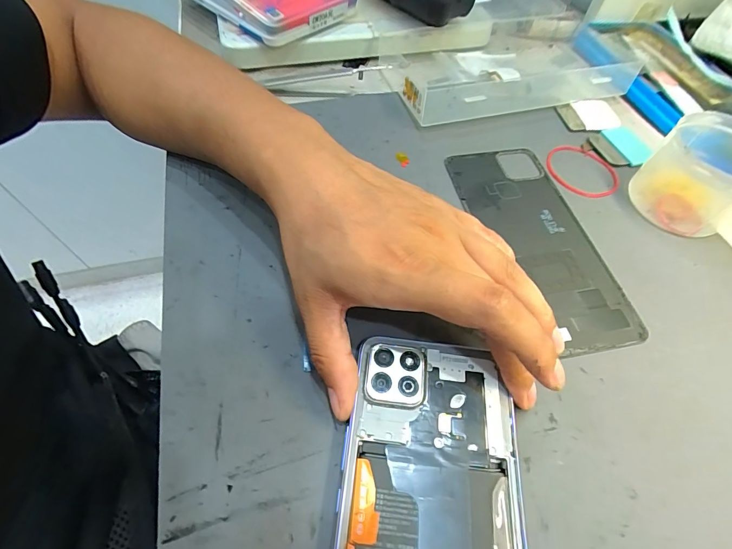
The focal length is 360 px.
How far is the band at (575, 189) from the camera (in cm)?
26.6
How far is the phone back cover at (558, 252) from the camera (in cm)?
23.2
